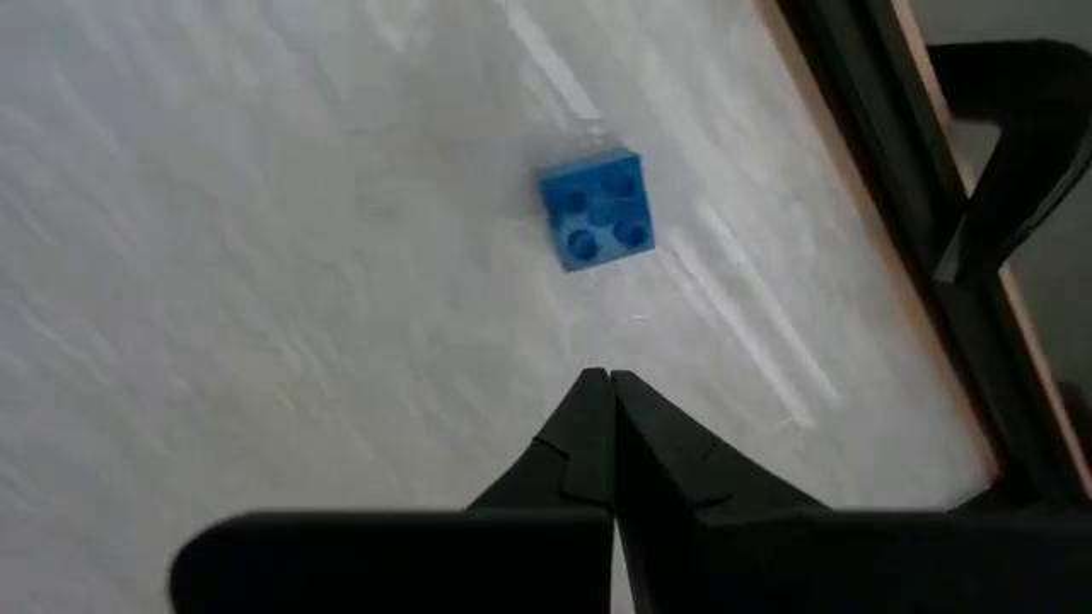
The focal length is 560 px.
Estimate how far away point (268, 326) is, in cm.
19.8
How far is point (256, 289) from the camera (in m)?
0.19
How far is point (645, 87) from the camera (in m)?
0.19
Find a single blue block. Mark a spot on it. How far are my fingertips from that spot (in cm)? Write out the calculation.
Where the fingertips would meet: pixel (598, 401), depth ≈ 10.9 cm
Single blue block: pixel (596, 208), depth ≈ 19.0 cm
Forward = object depth - fingertip depth = 19.0 - 10.9 = 8.1 cm
Right of the fingertips ≈ 0.7 cm
Down from the fingertips ≈ -5.2 cm
Straight-line distance = sqrt(forward^2 + right^2 + down^2) = sqrt(8.1^2 + 0.7^2 + (-5.2)^2) = 9.7 cm
